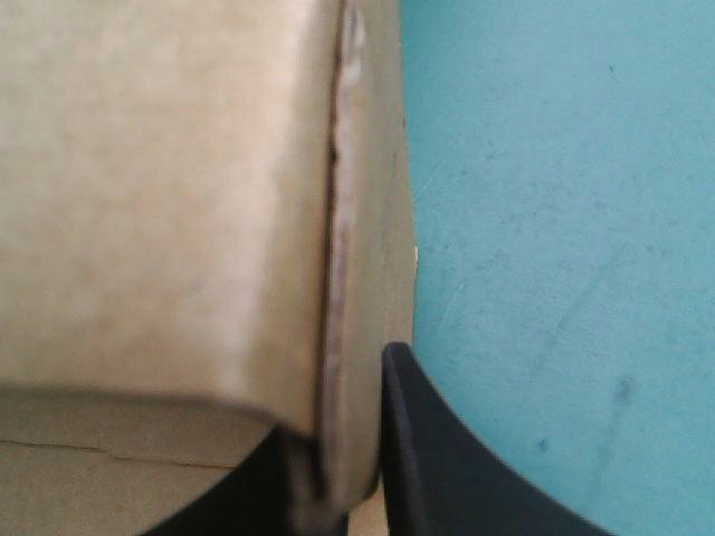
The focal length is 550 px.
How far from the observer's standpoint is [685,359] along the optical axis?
0.694ft

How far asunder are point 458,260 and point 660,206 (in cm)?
8.6

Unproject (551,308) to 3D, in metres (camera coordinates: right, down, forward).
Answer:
(0.079, 0.027, 0.224)

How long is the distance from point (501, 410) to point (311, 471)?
158 mm

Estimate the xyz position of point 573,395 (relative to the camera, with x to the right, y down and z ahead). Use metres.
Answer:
(0.083, 0.059, 0.213)

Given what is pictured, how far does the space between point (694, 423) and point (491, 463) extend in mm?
171

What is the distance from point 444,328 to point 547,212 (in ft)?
0.220

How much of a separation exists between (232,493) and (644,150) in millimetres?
230

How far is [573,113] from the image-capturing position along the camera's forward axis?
0.814 ft

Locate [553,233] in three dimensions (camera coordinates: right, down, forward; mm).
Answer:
(83, -3, 233)

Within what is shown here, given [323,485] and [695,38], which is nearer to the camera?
[323,485]

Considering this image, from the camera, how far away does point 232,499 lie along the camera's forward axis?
6.6cm

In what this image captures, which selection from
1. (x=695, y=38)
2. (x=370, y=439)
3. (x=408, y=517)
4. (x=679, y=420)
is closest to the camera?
(x=408, y=517)

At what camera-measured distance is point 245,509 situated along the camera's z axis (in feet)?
0.210

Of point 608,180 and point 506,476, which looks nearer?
point 506,476

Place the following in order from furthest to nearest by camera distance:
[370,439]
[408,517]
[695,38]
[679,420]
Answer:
[695,38]
[679,420]
[370,439]
[408,517]

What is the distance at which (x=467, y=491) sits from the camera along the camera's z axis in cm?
6.8

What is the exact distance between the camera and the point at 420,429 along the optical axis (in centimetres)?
8.5

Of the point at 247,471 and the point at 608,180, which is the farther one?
the point at 608,180

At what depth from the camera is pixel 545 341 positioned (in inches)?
8.68

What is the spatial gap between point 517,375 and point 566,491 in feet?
0.143

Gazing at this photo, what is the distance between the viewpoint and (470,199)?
0.243 m

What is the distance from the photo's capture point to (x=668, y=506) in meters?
0.198
